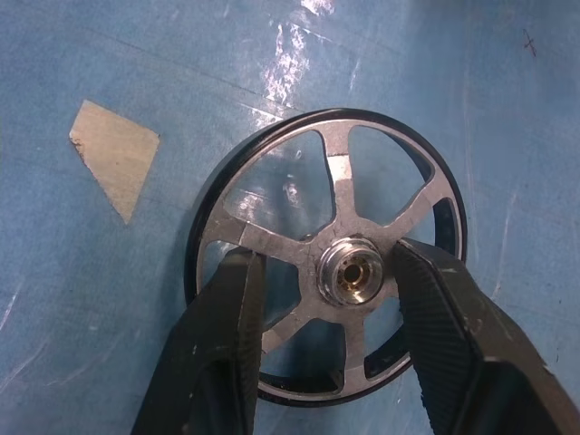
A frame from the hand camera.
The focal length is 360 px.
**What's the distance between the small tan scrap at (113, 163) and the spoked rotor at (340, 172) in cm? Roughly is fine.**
7 centimeters.

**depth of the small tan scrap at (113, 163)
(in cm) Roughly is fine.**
10 centimeters.

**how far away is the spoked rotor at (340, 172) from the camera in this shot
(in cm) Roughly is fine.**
10 centimeters.

